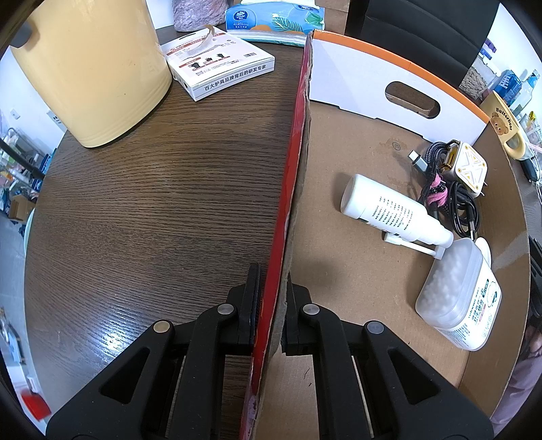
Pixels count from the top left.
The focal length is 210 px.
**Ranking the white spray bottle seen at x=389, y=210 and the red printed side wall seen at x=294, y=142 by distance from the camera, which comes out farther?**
Farther: the white spray bottle

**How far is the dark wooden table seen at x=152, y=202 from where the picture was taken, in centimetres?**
Depth: 14.0 centimetres.

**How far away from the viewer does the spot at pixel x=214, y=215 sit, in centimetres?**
It's 13.9 centimetres away.

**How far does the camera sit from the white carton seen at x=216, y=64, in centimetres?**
It's 16.7 centimetres away.

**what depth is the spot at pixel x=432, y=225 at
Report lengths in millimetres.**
The depth is 112 millimetres.

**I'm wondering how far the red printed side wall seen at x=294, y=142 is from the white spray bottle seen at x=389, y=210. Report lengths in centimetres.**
Roughly 7.7 centimetres.

